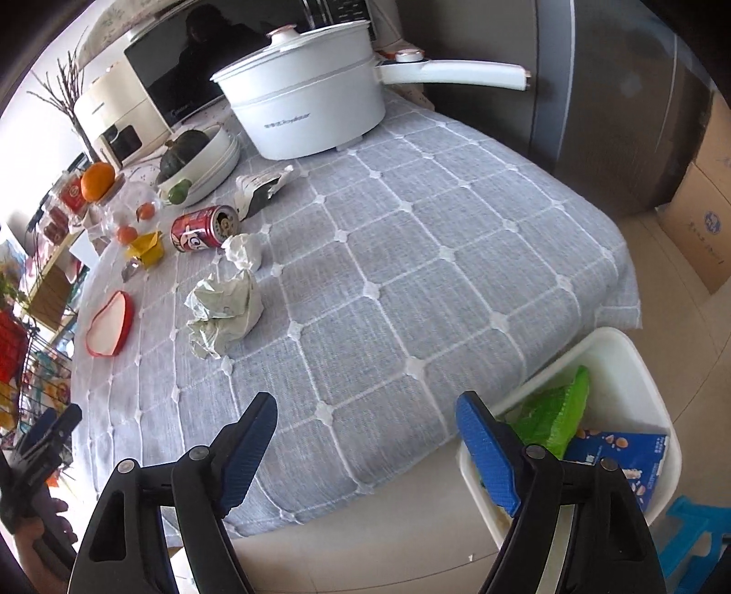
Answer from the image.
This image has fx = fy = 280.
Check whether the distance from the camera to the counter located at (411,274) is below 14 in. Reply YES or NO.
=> YES
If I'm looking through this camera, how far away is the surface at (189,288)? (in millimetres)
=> From the viewpoint of this photo, the surface at (189,288) is 285 mm away.
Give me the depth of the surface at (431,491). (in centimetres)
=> The surface at (431,491) has a depth from the camera of 40.3 cm.
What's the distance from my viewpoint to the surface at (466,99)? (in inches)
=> Relative to the camera, the surface at (466,99) sits at a depth of 17.9 in.
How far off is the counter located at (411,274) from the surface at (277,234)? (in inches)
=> The distance of the surface at (277,234) from the counter located at (411,274) is about 6.3 in.
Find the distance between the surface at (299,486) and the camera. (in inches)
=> The z-distance from the camera to the surface at (299,486) is 6.8 in.
